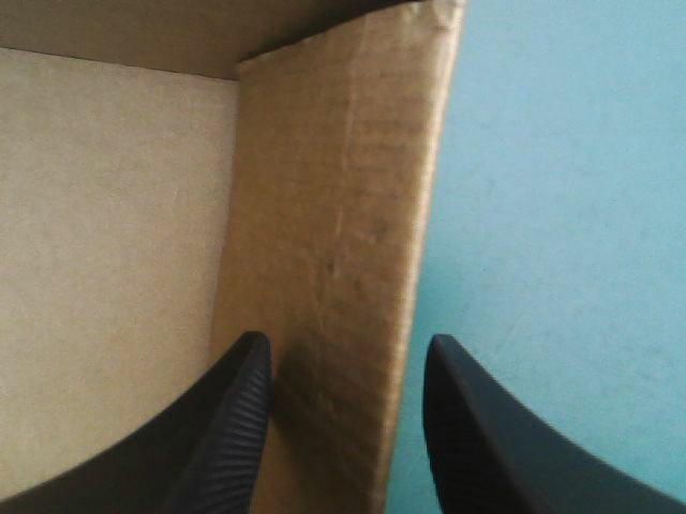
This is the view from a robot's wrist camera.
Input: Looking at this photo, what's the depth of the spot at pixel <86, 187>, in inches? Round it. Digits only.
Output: 8
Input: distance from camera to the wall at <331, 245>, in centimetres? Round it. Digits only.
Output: 11
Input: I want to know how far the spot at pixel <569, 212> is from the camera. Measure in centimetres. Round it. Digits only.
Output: 19
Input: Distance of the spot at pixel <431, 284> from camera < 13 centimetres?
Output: no
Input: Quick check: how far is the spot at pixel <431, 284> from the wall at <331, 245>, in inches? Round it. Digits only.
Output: 4
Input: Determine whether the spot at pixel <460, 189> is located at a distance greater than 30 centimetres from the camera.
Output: no
